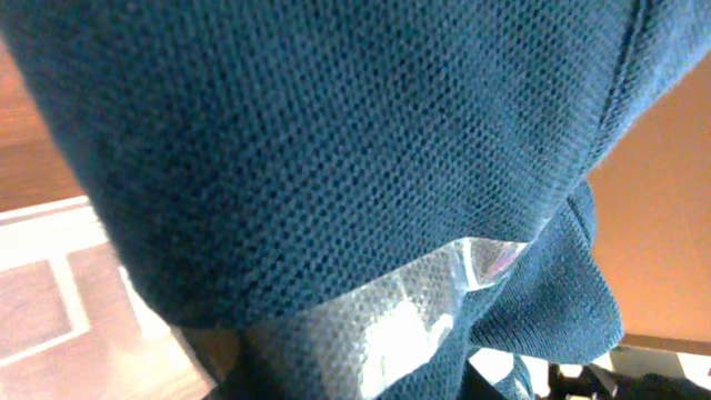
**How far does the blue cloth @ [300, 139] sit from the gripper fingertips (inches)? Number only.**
2.2

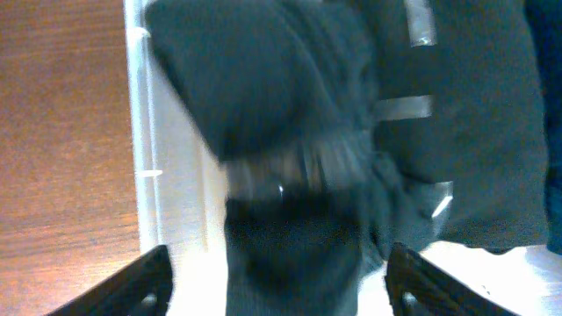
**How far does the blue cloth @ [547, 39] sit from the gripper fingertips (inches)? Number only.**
8.6

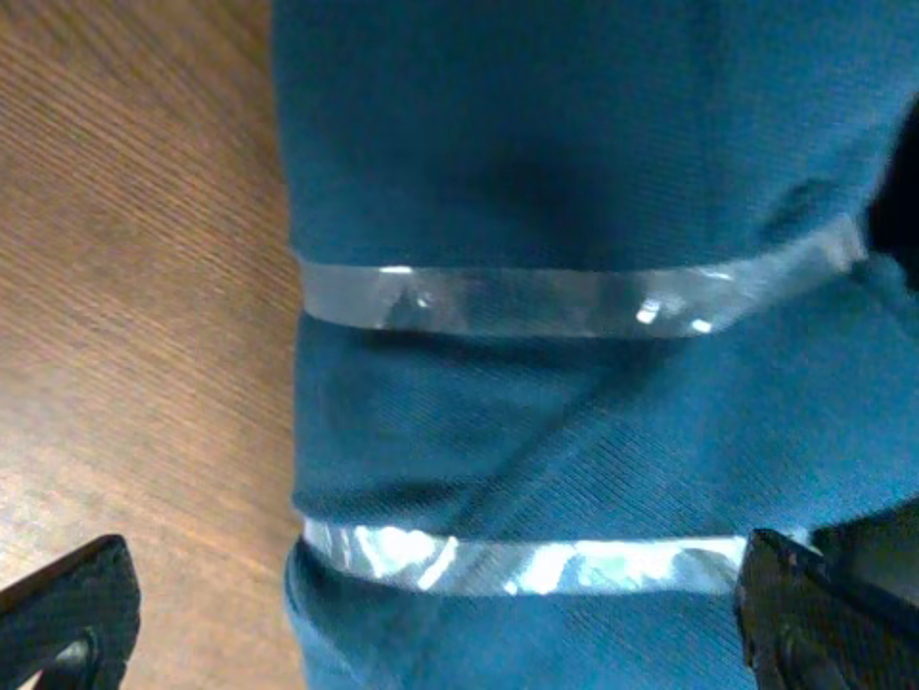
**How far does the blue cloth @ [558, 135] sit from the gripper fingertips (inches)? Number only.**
2.8

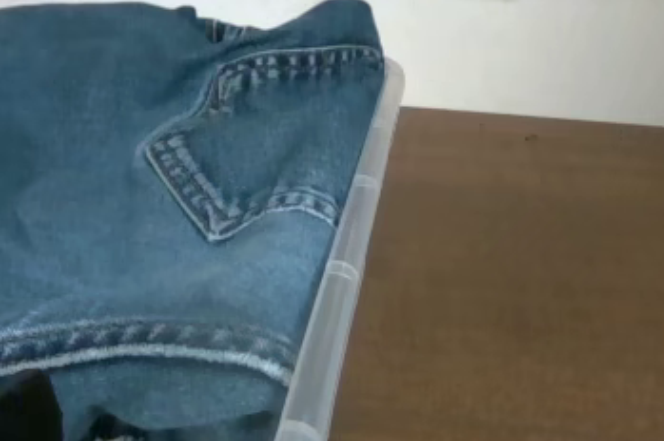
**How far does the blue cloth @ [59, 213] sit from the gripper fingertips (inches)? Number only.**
6.4

